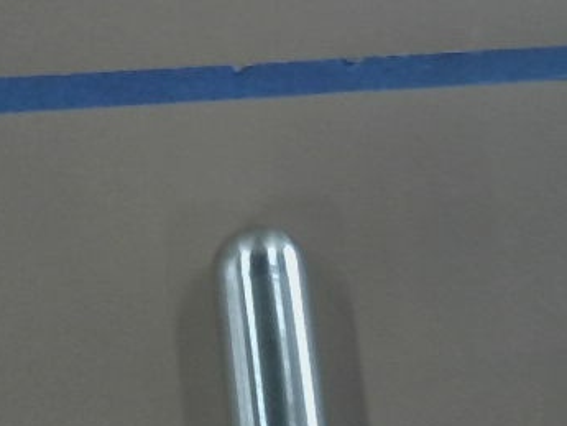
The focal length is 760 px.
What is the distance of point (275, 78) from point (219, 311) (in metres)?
0.062

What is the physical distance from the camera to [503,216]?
0.200 metres

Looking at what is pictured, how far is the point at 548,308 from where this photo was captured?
19.9 cm

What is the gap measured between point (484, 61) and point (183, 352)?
0.109 m

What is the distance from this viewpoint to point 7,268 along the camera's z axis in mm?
191

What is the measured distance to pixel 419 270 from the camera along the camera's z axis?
0.197 metres

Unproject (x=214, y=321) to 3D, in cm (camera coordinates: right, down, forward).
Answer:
(-1.7, 2.7, 19.3)

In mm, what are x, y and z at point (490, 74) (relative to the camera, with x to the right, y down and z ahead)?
(55, -37, 203)

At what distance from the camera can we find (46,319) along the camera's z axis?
0.191 m

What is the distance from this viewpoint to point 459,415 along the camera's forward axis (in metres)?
0.194

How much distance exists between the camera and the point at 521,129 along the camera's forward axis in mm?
203

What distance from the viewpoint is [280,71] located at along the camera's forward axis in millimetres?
200

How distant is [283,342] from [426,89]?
76 millimetres

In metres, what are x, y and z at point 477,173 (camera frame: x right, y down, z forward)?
(0.051, -0.010, 0.201)

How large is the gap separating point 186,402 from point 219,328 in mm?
20

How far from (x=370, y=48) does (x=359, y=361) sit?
0.267 feet

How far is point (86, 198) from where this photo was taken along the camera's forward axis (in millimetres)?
194
